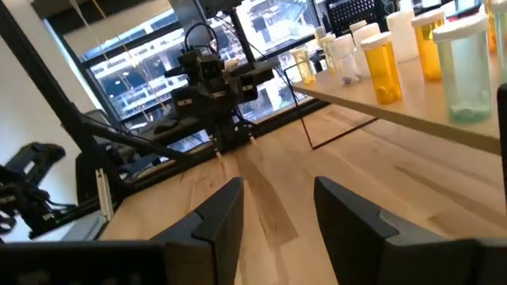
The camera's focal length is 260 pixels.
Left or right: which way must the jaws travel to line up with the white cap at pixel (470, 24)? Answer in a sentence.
With respect to the fingers, the white cap at pixel (470, 24) is located on the right.
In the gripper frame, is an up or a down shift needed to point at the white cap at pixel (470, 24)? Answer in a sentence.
To aim directly at the white cap at pixel (470, 24), the end effector must shift, in its own frame, up.
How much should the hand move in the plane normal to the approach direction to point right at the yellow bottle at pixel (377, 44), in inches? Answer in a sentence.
The in-plane displacement from the gripper axis to the yellow bottle at pixel (377, 44) amounts to 3.6 inches to the right and 2.3 inches up.
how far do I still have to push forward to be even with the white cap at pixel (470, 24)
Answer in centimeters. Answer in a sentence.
Ignoring sideways offset, the white cap at pixel (470, 24) is ahead of the fingertips along the approach axis by 6.6 centimeters.
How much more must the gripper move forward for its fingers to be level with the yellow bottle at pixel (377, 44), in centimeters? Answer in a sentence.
Depth-wise, along the approach, the yellow bottle at pixel (377, 44) lies in front of the fingers by 14.0 centimeters.
